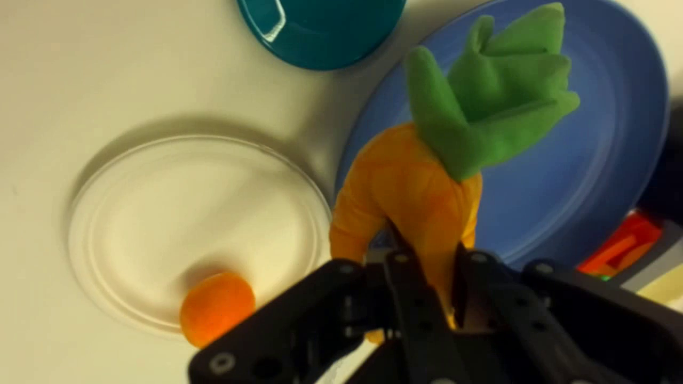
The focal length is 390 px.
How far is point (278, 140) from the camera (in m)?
0.264
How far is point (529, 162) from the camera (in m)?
0.308
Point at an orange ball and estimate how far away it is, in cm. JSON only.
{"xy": [215, 306], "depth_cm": 27.6}
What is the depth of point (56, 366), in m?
0.319
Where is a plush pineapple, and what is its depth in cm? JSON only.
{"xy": [394, 176], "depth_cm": 13.9}
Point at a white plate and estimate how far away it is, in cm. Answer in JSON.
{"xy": [176, 207], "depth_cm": 26.9}
